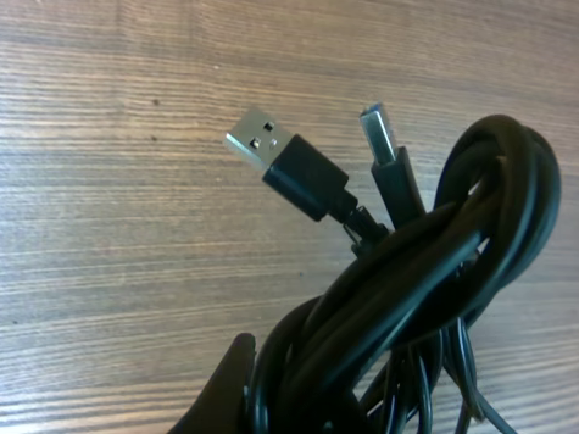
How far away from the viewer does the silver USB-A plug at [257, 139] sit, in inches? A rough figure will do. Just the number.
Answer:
4
